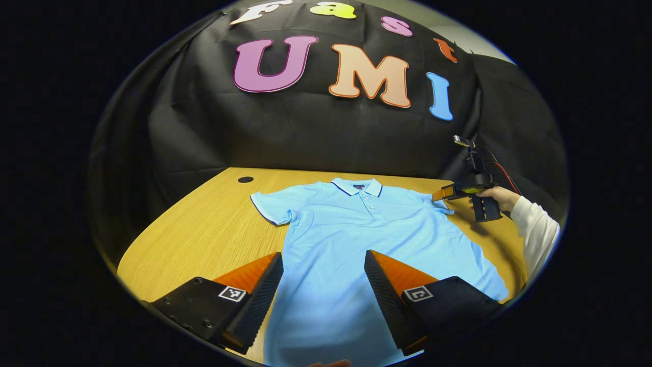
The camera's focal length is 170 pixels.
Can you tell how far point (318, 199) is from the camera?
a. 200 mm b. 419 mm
b

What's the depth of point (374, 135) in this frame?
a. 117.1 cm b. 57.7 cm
b

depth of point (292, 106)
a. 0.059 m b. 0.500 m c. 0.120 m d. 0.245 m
b

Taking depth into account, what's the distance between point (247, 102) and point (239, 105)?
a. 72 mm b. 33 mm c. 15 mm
b

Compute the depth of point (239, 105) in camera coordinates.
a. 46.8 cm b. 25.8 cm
a

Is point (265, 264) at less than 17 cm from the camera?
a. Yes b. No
a

